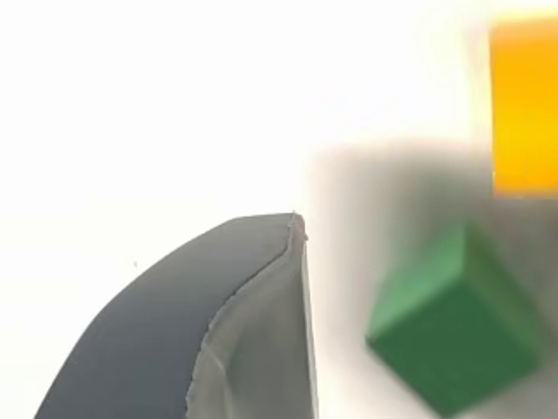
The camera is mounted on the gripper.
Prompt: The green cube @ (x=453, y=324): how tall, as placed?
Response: ~0.04 meters

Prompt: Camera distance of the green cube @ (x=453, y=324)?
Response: ~0.20 meters

